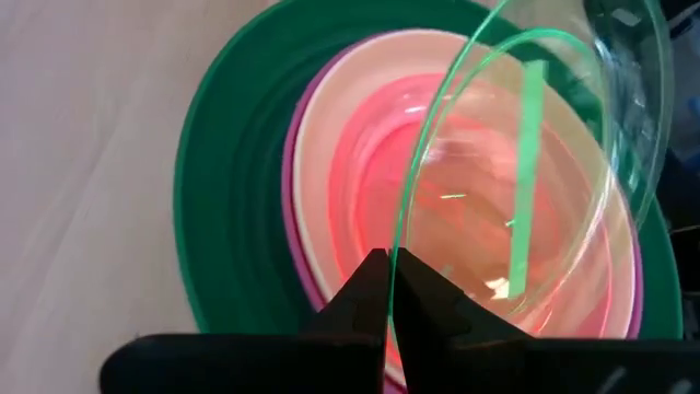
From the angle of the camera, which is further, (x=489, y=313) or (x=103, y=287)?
(x=103, y=287)

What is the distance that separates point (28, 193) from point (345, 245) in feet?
0.417

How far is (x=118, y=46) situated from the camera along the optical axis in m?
0.171

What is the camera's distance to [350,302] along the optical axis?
7.0cm

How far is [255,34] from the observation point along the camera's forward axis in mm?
159

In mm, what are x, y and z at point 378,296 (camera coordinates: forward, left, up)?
(73, -5, -20)

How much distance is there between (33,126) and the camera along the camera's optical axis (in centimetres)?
14.7

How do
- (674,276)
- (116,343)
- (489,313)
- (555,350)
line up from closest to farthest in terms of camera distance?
(555,350) → (489,313) → (116,343) → (674,276)

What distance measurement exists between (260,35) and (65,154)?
0.098 m

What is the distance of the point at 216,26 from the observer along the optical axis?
0.193 meters

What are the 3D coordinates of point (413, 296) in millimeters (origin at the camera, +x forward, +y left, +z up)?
(76, -13, -20)

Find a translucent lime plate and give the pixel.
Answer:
(525, 164)

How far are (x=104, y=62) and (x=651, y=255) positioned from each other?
30.6 centimetres

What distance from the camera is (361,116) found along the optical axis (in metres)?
0.164

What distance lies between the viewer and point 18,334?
124 millimetres

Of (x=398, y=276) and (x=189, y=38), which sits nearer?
(x=398, y=276)

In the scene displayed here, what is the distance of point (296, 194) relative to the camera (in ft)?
0.449
